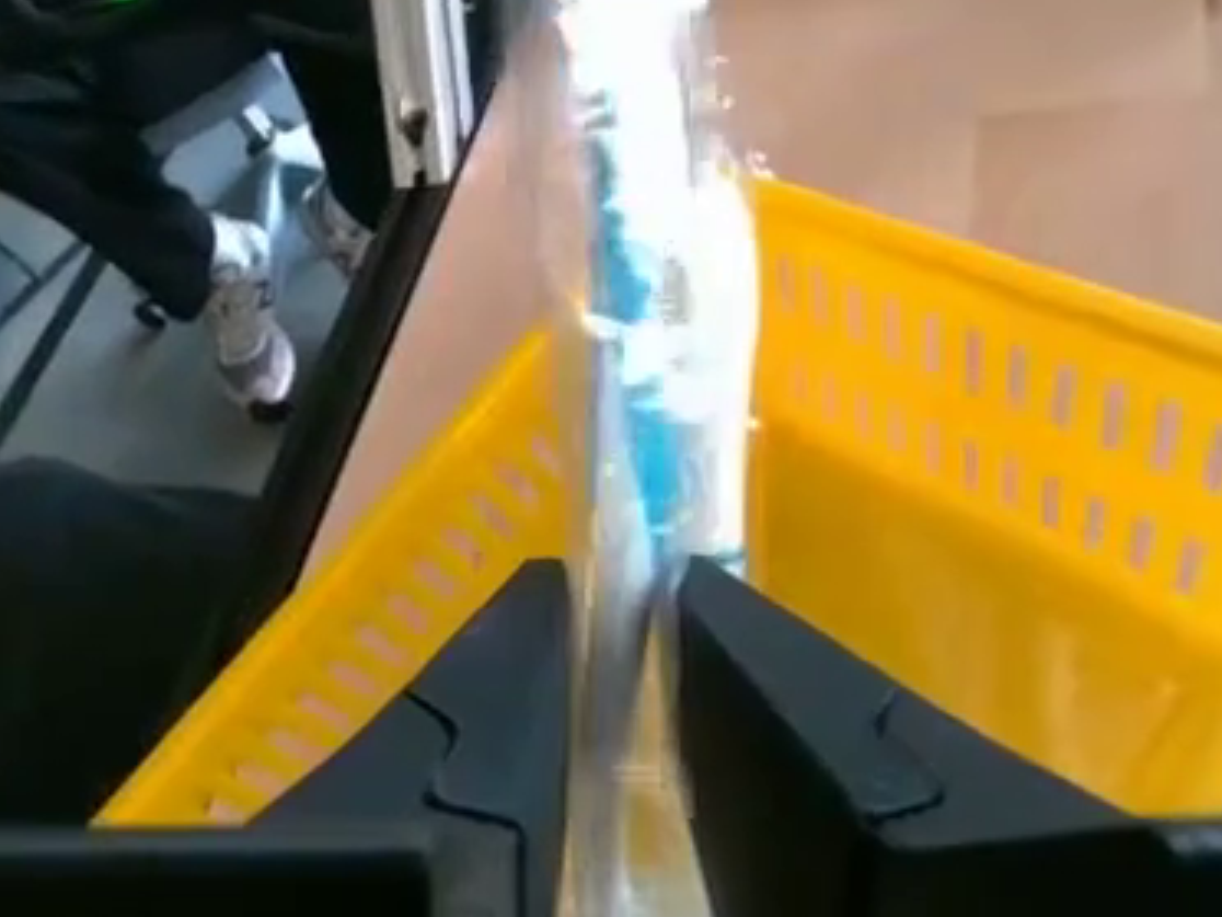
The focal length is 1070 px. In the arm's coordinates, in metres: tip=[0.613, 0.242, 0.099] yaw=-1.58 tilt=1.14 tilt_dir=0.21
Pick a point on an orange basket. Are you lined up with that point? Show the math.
Orange basket: at (1085, 494)
Where the gripper would land if lowered vertically: (629, 592)
Error right in the image ≈ 0.052 m
Error up in the image ≈ 0.035 m
Image right, in the arm's axes = (cos(yaw), sin(yaw)) = (cos(-1.58), sin(-1.58)) = (-0.009, -1.000)
Image up, in the arm's axes = (-sin(yaw), cos(yaw)) = (1.000, -0.009)
Move = error right × image right + error up × image up = 0.052 × (-0.009, -1.000) + 0.035 × (1.000, -0.009) = (0.035, -0.052) m
New position = tip + move = (0.613, 0.242) + (0.035, -0.052) = (0.648, 0.190) m
Length of the move = √(0.035² + (-0.052)²) = 0.063 m
Lined up (within 0.02 m)? 0.063 ≥ 0.02, so no
